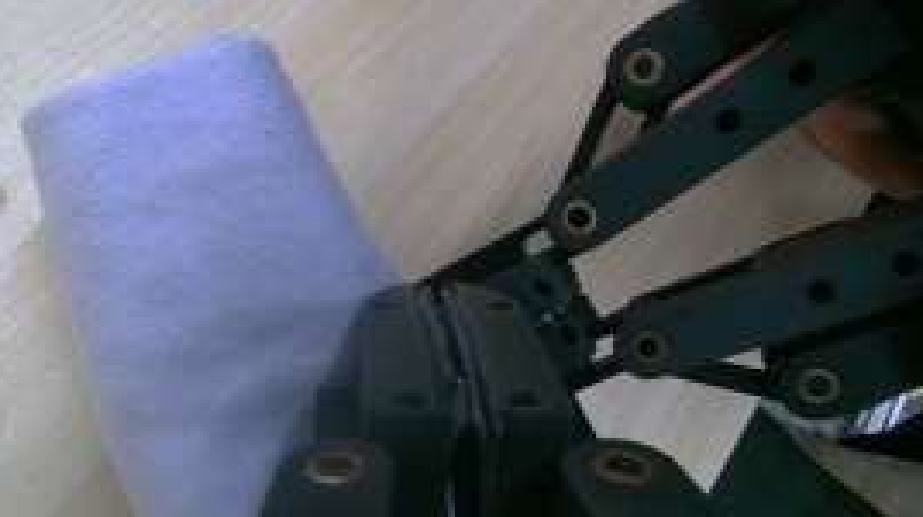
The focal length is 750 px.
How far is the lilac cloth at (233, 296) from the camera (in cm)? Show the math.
Real size ≈ 3.7 cm
Endpoints: (83, 347), (374, 250)
Apparent size = √((374 - 83)² + (347 - 250)²) = 307 px
Distance = focal length × real size / apparent size = 750 × 3.7 / 307 = 9.0 cm
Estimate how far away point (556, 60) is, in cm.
17.3
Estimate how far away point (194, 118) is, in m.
0.08
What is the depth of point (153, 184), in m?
0.08
